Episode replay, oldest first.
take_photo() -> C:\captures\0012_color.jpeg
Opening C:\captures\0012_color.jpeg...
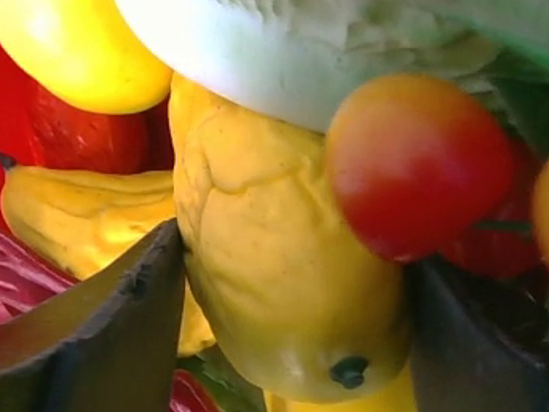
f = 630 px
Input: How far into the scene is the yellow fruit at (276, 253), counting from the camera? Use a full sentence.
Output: The estimated depth of the yellow fruit at (276, 253) from the camera is 11.4 centimetres.
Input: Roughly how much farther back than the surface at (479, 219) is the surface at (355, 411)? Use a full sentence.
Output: Relative to the surface at (479, 219), the surface at (355, 411) is further back by 4.0 centimetres.
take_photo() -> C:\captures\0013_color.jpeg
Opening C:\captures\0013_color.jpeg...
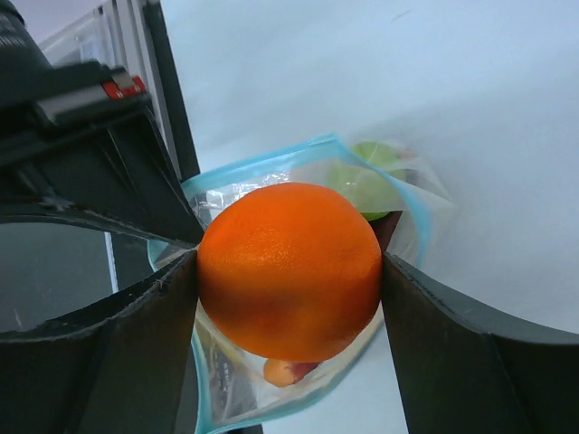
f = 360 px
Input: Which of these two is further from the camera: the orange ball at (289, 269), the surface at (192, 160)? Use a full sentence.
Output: Depth comparison of the orange ball at (289, 269) and the surface at (192, 160): the farther is the surface at (192, 160).
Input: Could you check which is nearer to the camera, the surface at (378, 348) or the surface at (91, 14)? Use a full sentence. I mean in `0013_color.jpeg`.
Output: Weighing the surface at (378, 348) against the surface at (91, 14) for camera distance, the nearer is the surface at (378, 348).
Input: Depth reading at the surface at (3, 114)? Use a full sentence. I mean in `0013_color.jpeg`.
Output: From where the picture was taken, the surface at (3, 114) is about 13.5 centimetres away.
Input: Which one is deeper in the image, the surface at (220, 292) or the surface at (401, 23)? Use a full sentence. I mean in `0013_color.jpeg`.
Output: Comparing the surface at (220, 292) and the surface at (401, 23), the more distant object is the surface at (401, 23).
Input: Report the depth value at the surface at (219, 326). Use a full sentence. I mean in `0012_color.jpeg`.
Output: The estimated depth of the surface at (219, 326) from the camera is 12.8 centimetres.
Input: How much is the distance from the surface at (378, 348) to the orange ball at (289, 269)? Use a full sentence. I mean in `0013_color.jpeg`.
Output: A straight line from the surface at (378, 348) to the orange ball at (289, 269) would be 29.1 centimetres long.
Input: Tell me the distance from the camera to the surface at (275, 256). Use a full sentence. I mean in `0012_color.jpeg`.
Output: The camera is separated from the surface at (275, 256) by 11.4 centimetres.
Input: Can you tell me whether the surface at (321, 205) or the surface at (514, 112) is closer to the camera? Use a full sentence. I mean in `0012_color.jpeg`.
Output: Of the surface at (321, 205) and the surface at (514, 112), the camera is closer to the surface at (514, 112).
